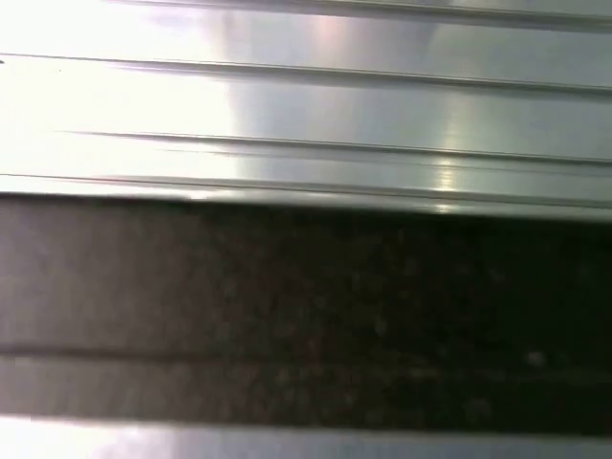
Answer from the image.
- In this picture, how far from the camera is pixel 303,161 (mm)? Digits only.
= 207
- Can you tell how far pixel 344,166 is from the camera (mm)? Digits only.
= 206
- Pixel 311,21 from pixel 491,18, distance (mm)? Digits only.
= 97
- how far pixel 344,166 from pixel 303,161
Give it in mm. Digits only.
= 23
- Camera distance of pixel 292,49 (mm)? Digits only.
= 201
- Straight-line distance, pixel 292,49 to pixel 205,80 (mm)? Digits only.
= 50
